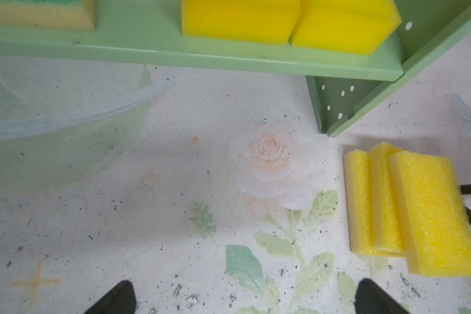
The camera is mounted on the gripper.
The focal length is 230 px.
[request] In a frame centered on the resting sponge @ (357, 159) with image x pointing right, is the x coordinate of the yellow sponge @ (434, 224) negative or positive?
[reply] positive
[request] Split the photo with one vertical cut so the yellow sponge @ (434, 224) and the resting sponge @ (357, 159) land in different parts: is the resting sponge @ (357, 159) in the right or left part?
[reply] left
